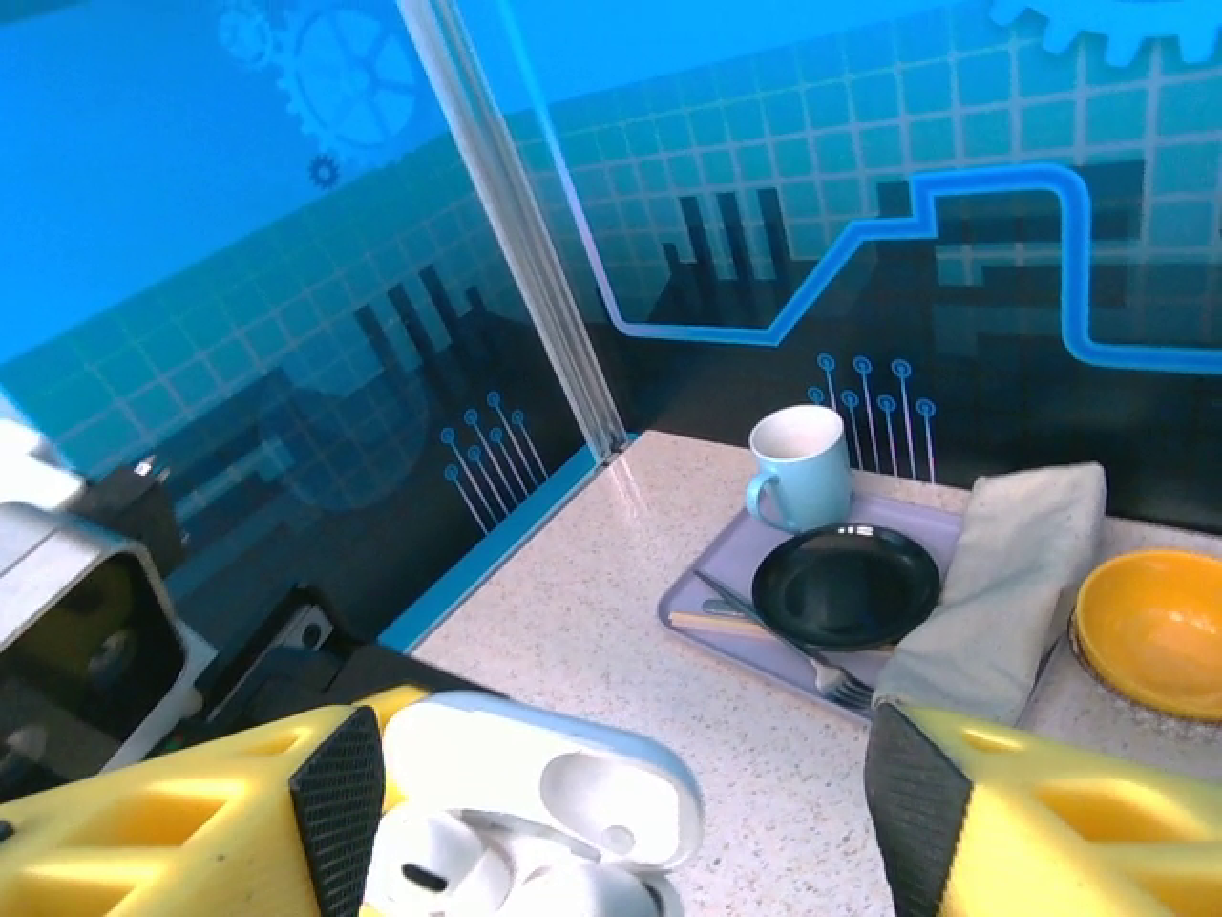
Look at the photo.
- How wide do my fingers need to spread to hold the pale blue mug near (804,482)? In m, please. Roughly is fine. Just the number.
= 0.08
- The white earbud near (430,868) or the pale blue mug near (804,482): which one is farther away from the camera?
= pale blue mug
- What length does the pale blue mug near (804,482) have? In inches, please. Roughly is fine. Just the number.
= 5
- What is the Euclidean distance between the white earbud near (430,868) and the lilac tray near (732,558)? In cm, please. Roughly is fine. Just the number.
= 61
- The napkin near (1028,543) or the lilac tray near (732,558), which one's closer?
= napkin
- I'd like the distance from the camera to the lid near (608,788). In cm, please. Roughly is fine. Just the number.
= 13
